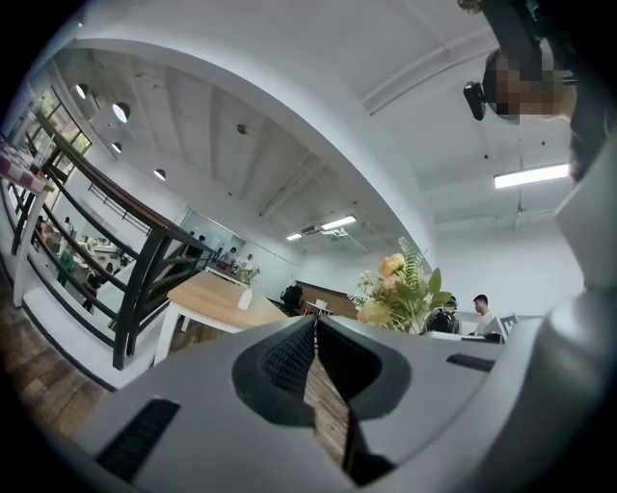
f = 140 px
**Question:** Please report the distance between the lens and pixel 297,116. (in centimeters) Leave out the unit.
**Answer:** 91.0

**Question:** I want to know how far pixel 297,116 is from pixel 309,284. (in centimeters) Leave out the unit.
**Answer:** 522.3

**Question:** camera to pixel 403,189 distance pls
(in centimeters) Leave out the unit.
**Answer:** 173.5

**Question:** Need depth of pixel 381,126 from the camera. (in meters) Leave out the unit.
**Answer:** 1.630

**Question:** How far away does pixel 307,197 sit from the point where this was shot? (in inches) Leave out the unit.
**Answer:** 159.1

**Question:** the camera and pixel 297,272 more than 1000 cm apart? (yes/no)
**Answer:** No

